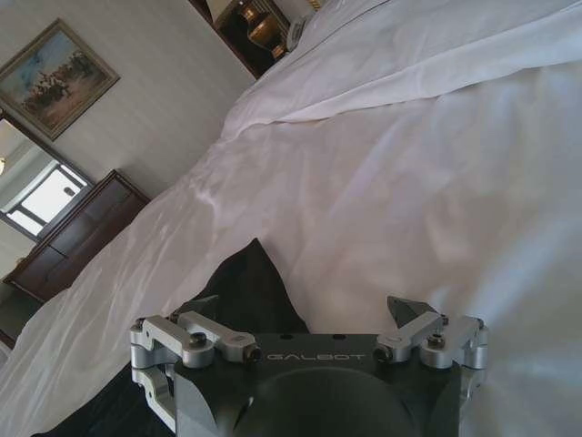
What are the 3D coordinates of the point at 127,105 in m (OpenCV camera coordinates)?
(-1.435, -1.047, 3.181)

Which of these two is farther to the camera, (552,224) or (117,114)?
(117,114)

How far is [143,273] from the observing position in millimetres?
658

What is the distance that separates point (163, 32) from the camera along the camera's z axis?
3186mm

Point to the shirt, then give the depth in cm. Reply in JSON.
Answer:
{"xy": [241, 283], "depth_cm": 37.0}

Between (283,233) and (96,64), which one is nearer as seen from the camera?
(283,233)

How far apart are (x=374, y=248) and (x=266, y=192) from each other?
0.778 ft

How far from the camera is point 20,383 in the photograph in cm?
74.1

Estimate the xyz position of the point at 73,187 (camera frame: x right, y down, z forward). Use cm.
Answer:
(-187.9, -30.3, 310.2)

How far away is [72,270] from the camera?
2.804m

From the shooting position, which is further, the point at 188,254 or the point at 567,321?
the point at 188,254

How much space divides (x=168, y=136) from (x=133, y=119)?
13.09 inches

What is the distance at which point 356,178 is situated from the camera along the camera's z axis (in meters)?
0.348

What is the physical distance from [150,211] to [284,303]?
1.162 meters

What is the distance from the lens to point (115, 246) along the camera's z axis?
1.282 meters

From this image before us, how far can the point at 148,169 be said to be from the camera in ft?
10.935

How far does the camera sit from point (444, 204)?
246mm

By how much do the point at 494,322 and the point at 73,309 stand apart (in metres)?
1.027
